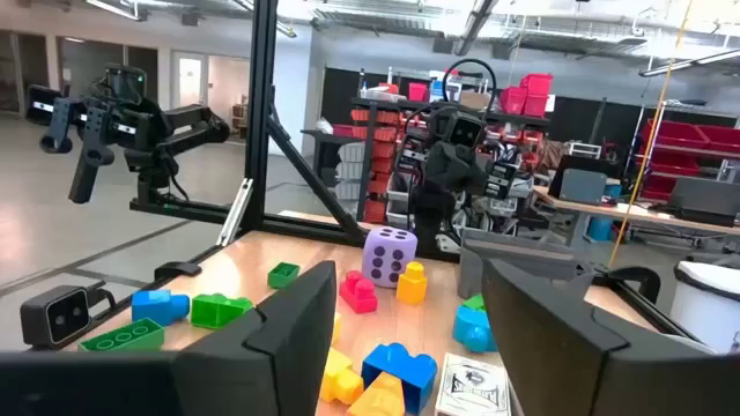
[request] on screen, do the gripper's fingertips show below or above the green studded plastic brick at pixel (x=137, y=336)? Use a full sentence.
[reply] The gripper's fingertips appear above the green studded plastic brick at pixel (x=137, y=336) in the frame.
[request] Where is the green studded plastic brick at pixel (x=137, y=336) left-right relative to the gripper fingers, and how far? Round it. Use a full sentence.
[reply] To line the gripper up with the green studded plastic brick at pixel (x=137, y=336), it needs to move 0.24 meters left.
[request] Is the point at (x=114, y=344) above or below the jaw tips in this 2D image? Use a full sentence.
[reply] The point at (x=114, y=344) appears below the jaw tips in the 2D image.
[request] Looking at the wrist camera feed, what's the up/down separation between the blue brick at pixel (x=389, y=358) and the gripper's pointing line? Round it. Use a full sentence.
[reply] In the eye-in-hand camera, the up/down gap between the gripper's aim and the blue brick at pixel (x=389, y=358) is 0.21 meters down.
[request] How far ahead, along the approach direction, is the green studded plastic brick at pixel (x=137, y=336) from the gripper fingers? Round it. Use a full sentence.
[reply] Along the gripper's pointing direction, the green studded plastic brick at pixel (x=137, y=336) lies ahead of the fingertips by 0.20 meters.
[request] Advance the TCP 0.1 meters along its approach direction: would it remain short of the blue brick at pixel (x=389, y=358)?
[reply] yes
